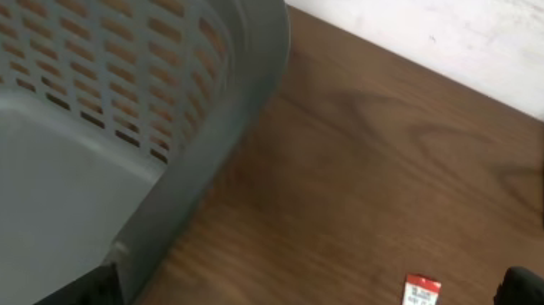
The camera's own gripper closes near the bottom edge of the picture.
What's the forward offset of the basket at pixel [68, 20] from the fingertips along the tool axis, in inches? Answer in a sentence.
The remaining forward travel before the fingers are even with the basket at pixel [68, 20] is 9.9 inches.
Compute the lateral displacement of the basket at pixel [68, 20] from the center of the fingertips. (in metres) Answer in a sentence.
Seen from the wrist camera, the basket at pixel [68, 20] is offset from the fingertips by 0.168 metres left.
